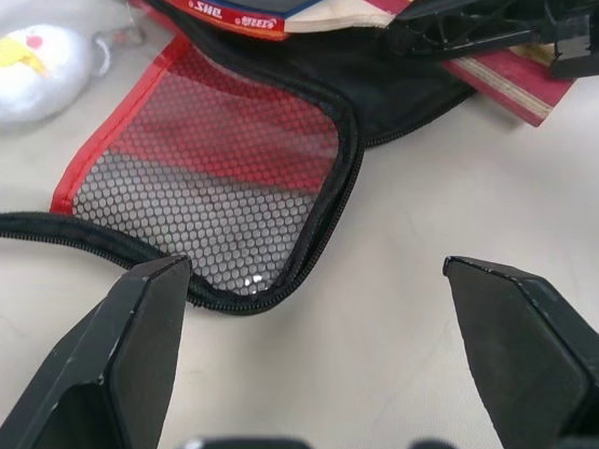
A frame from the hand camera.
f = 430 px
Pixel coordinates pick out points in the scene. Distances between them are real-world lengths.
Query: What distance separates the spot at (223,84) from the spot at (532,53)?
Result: ~13.5cm.
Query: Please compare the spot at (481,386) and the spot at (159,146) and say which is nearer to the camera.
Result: The spot at (481,386).
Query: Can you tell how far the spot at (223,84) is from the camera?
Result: ~19.7cm.
